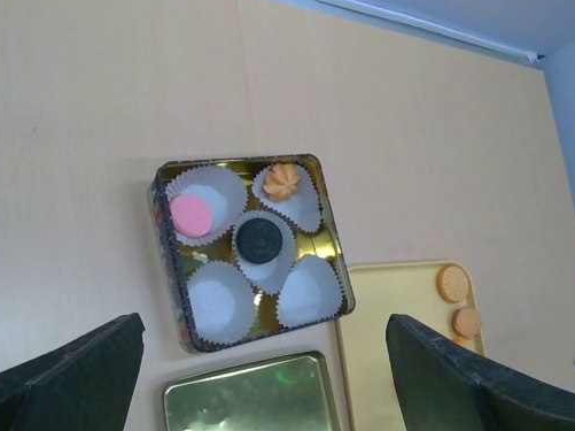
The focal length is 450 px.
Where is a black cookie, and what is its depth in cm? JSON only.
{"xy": [259, 240], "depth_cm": 44.5}
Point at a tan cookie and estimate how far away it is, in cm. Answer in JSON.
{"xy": [453, 284], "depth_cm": 58.0}
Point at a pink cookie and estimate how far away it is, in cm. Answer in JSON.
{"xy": [191, 214], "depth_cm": 42.2}
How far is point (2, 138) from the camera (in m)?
0.380
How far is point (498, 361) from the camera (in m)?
0.608
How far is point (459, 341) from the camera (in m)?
0.570
